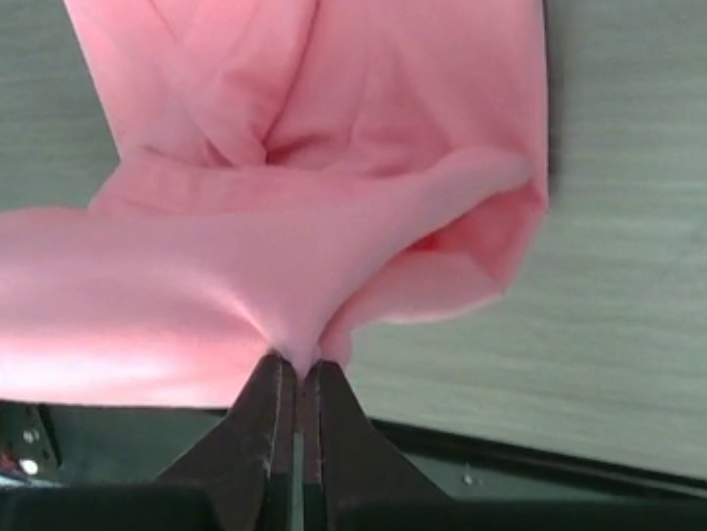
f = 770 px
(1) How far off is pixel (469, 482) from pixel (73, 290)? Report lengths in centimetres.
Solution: Pixel (469, 482) lies at a distance from pixel (73, 290) of about 25.6 centimeters.
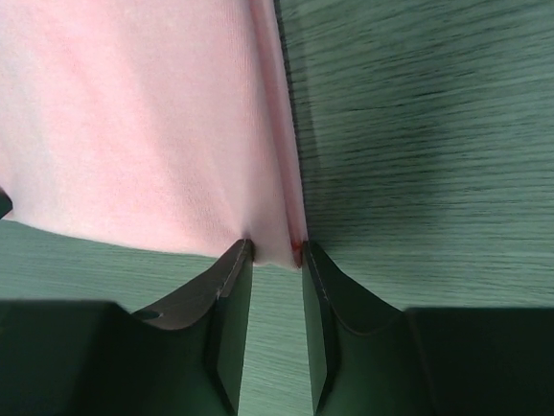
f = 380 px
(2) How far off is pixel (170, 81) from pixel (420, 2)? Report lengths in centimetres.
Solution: Pixel (170, 81) lies at a distance from pixel (420, 2) of about 8.4 centimeters.
